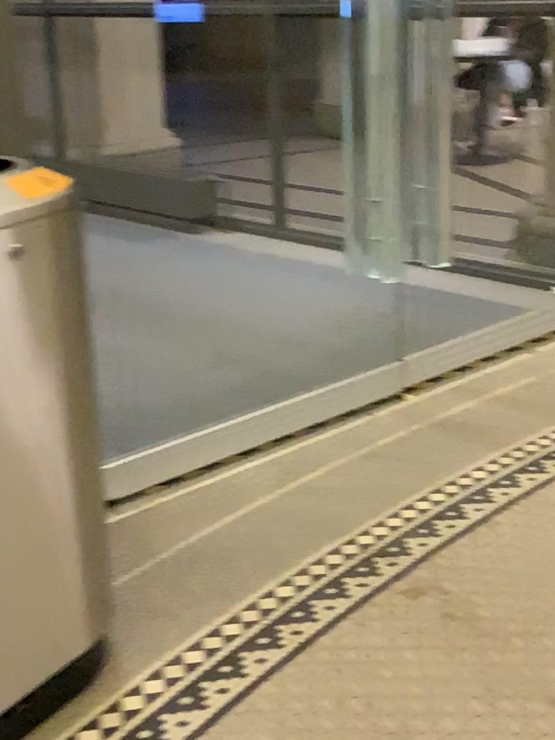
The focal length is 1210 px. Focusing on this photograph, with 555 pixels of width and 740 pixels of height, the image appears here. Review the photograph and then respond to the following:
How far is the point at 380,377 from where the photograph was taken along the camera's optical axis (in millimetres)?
3868

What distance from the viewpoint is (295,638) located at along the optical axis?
8.30 ft

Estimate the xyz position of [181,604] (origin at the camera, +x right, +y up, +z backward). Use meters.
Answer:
(-0.21, -0.51, -2.66)

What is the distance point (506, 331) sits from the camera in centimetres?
436

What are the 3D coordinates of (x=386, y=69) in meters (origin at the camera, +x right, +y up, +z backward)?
(0.34, 0.93, -3.71)

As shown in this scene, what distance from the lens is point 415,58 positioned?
3.73 m

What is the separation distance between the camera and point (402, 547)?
290 centimetres

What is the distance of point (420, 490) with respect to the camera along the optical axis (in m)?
3.18

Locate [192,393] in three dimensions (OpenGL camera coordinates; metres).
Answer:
(-0.27, -0.08, -3.88)

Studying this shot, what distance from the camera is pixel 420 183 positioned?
3.89 m

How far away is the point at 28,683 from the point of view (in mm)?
2264

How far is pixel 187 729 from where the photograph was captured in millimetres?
2236
